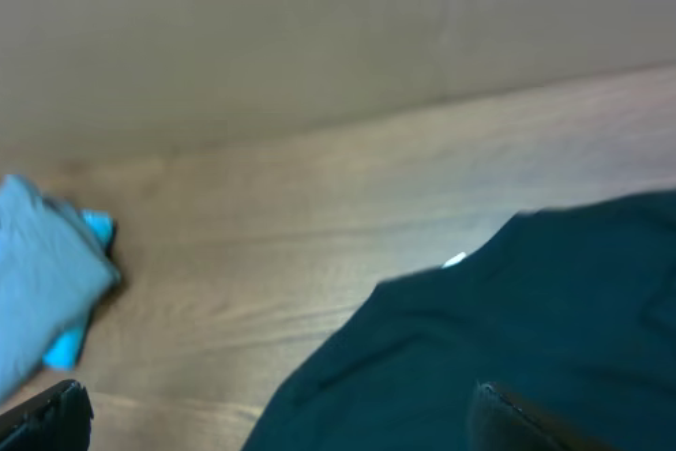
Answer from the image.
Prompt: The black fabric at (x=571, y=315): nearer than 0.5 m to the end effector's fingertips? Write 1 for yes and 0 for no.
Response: 1

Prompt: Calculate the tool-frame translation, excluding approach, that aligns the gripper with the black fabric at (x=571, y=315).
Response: right by 0.274 m, then down by 0.161 m

